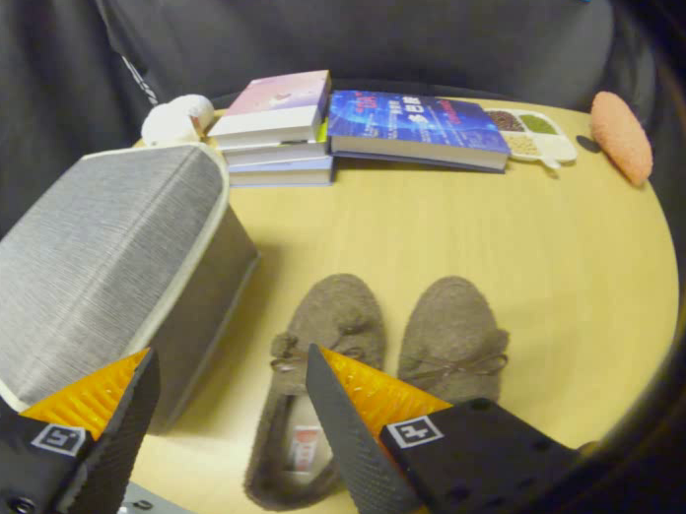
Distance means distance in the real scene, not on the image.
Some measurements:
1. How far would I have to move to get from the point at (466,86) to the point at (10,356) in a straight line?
36.2 in
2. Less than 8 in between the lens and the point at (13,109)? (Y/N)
N
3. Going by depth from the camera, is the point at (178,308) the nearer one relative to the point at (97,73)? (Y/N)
Y
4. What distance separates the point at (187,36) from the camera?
23.0 in
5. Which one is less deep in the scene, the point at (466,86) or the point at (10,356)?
The point at (10,356)
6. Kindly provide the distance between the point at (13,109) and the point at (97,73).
11.3 in
